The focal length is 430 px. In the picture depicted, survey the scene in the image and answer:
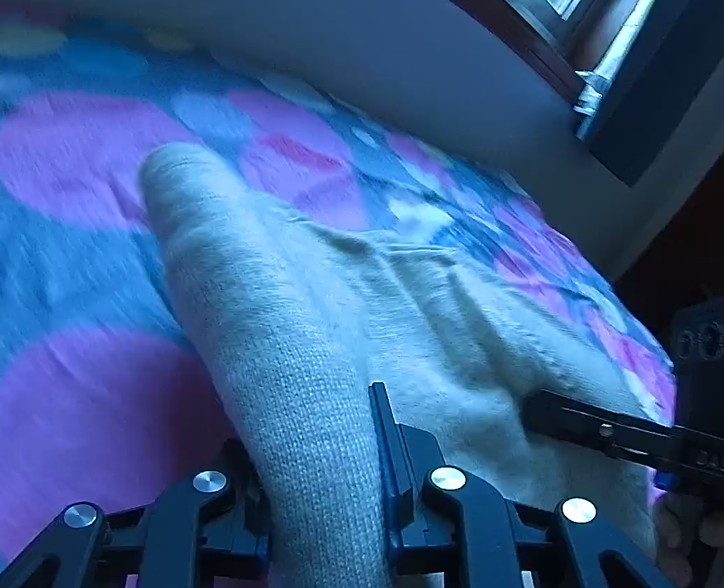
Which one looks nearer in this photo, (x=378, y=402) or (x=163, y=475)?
(x=378, y=402)

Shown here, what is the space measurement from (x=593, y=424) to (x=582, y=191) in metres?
1.282

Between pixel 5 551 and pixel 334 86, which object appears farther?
pixel 334 86

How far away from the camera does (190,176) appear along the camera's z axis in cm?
12.4

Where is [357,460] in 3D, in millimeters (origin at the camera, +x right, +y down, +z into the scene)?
(-1, 33, 82)

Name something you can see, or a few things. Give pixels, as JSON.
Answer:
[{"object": "small cream knit sweater", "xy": [395, 311]}]

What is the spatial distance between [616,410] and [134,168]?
0.298 metres

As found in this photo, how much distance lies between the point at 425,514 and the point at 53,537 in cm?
6.7

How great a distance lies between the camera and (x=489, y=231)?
52.7cm

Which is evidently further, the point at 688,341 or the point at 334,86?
the point at 334,86

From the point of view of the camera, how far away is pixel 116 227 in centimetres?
20.2

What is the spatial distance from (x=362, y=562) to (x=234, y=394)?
0.147ft

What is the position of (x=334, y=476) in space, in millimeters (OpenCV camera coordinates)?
(-5, 35, 79)

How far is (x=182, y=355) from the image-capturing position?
0.176 meters

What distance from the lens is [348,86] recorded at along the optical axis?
23.96 inches

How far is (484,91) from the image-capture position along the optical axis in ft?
2.423

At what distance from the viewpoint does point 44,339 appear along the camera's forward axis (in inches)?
5.46

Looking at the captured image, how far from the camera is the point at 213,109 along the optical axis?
0.349m
